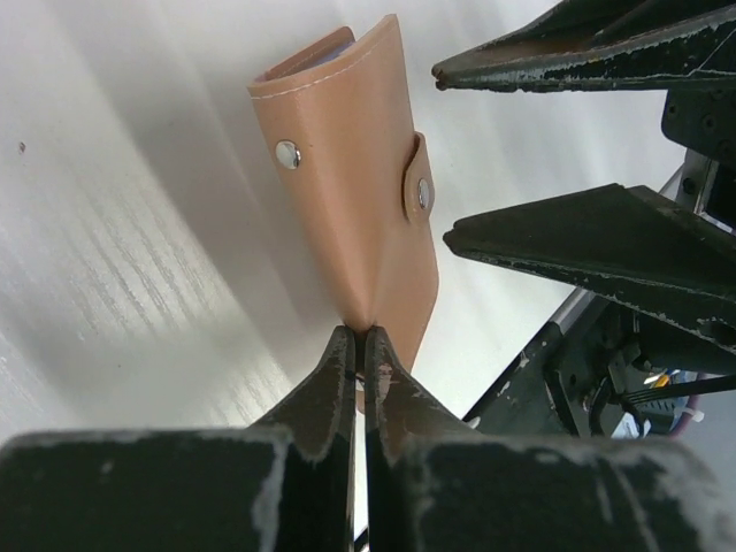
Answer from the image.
What distance is the spot at pixel (513, 482) from the camera at? Give it in cm. Roughly is fine.
3 cm

How far away from the viewer does the spot at pixel (79, 215) sit? Give it in cm. Roughly is fine.
14 cm

which is nearer, the spot at pixel (597, 205) or the spot at pixel (679, 403)
the spot at pixel (597, 205)

